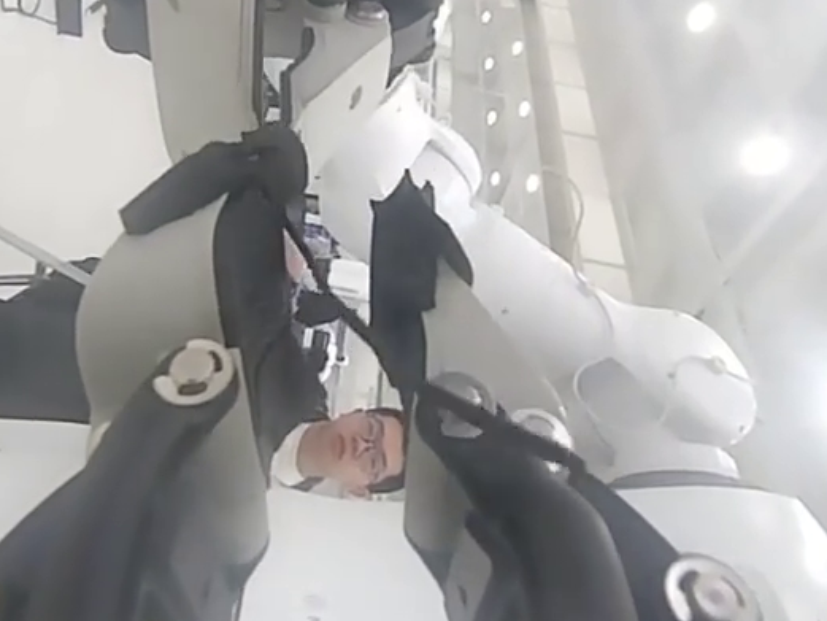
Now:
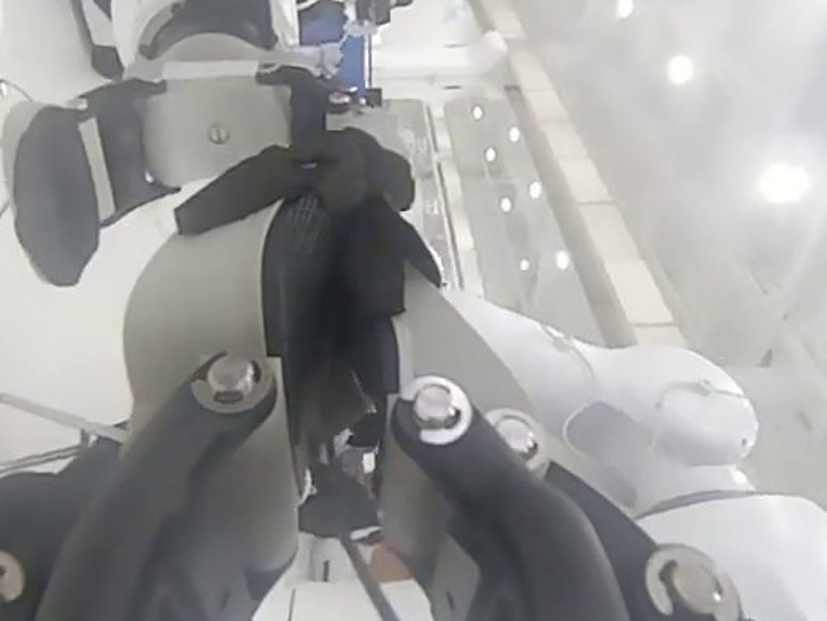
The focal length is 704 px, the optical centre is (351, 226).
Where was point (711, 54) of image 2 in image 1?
[735, 10]
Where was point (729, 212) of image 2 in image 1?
[705, 172]
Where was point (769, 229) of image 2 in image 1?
[737, 196]
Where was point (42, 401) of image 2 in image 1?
out of view
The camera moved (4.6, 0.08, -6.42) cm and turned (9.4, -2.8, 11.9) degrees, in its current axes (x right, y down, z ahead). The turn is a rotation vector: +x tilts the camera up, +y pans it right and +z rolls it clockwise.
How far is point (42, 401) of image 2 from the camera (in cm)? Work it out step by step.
In image 1: out of view, so can't triangulate
Estimated depth ≈ 203.1 cm
